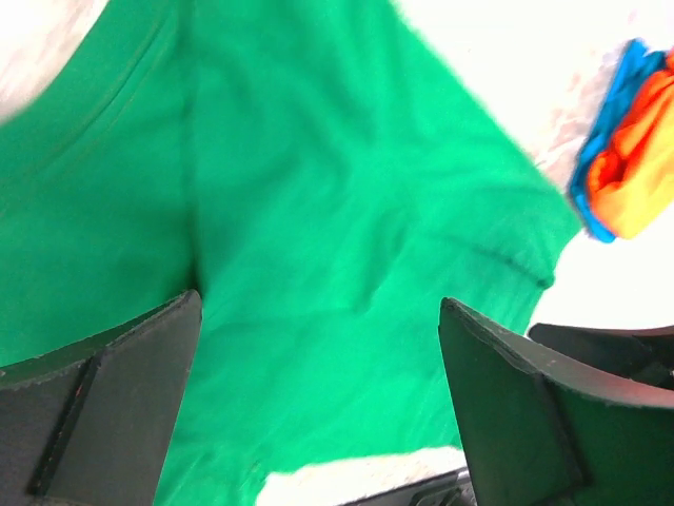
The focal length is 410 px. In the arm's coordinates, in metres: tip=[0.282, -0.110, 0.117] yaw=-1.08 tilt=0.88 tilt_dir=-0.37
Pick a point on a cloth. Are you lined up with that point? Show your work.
Cloth: at (277, 157)
Spot straight below the gripper: (195, 236)
Offset right in the image ≈ 0.052 m
Offset up in the image ≈ 0.039 m
Image right, in the arm's axes = (cos(yaw), sin(yaw)) = (cos(-1.08), sin(-1.08)) = (0.471, -0.882)
Image up, in the arm's axes = (-sin(yaw), cos(yaw)) = (0.882, 0.471)
Move = offset right × image right + offset up × image up = 0.052 × (0.471, -0.882) + 0.039 × (0.882, 0.471) = (0.059, -0.027) m
New position = tip + move = (0.282, -0.110) + (0.059, -0.027) = (0.341, -0.137) m
Distance to move = √(0.059² + (-0.027)²) = 0.065 m
Lined up (within 0.02 m)? 0.065 ≥ 0.02, so no
